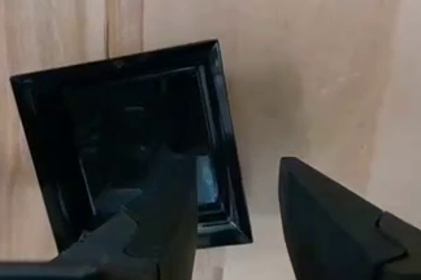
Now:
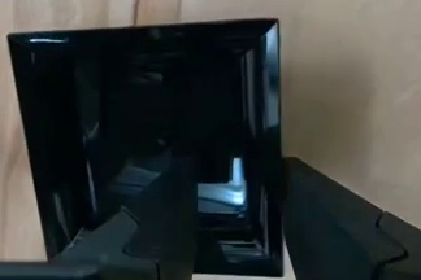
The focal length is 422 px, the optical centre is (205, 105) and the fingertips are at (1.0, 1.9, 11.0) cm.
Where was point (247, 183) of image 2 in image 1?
[215, 171]
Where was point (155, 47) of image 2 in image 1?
[127, 72]
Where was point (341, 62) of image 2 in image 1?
[272, 67]
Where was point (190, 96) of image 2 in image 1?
[156, 107]
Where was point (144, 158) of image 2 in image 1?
[131, 163]
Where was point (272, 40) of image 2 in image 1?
[216, 57]
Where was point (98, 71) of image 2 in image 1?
[84, 97]
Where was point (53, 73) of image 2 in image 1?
[46, 102]
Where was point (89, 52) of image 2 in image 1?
[74, 81]
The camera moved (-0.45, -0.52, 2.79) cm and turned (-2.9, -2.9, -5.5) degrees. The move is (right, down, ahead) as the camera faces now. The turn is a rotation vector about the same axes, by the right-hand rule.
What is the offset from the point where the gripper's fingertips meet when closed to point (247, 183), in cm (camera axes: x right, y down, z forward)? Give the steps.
In image 1: (215, 171)
Lens distortion: small
Corrected for the turn = (215, 171) rotated by (2.9, 2.9, 5.5) degrees = (231, 151)
Disparity in y = 151 - 183 = -32 px
Pixels from centre = 151 - 105 = 46 px
Depth = (focal length × move down - pixels from centre × move ahead) / disparity = (422 × (-0.52) - 46 × 2.79) / (-32) = (-219.44 - 128.34) / (-32) = -347.78 / (-32) = 10.9 cm
Right of the camera = (x - centre x) × depth / focal length = (247 - 205) × 10.9 / 422 = 1.1 cm
Down from the camera = (y - centre y) × depth / focal length = (183 - 105) × 10.9 / 422 = 2.0 cm
Offset = (right, down, depth) - fingertips = (1.1, 2.0, 10.9) - (1.0, 1.9, 11.0) = (0.1, 0.1, -0.1) cm
Between the fingers? yes
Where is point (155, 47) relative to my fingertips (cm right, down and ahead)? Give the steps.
In image 1: (127, 72)
Lens distortion: small
Corrected for the turn = (127, 72) rotated by (2.9, 2.9, 5.5) degrees = (153, 44)
Disparity in y = 44 - 47 = -3 px, too small to triangulate
Depth ≈ 10.1 cm
Right of the camera = (x - centre x) × depth / focal length = (155 - 205) × 10.1 / 422 = -1.2 cm
Down from the camera = (y - centre y) × depth / focal length = (47 - 105) × 10.1 / 422 = -1.4 cm
Offset = (right, down, depth) - fingertips = (-1.2, -1.4, 10.1) - (1.0, 1.9, 11.0) = (-2.2, -3.3, -0.9) cm
Between the fingers? no
